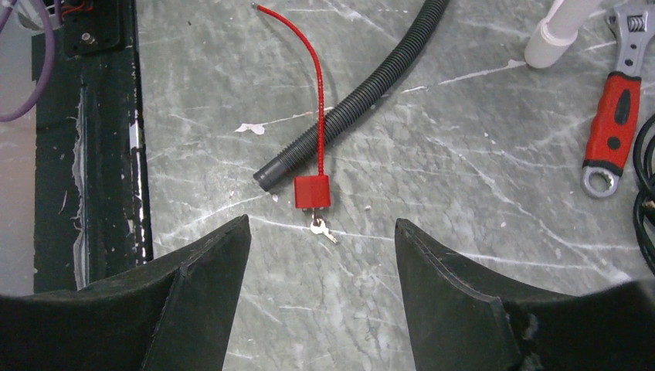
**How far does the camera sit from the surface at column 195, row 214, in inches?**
13.7 inches

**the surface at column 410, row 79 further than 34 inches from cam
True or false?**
false

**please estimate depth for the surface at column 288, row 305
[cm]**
31.8 centimeters

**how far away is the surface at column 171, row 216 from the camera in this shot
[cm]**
34.9 centimeters

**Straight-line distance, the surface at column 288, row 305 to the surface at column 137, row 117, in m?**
0.273 meters

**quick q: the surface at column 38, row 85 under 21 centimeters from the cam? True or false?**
false

